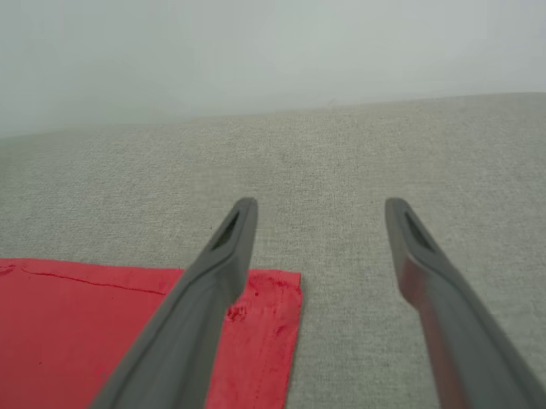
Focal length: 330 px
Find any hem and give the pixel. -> [265, 351]
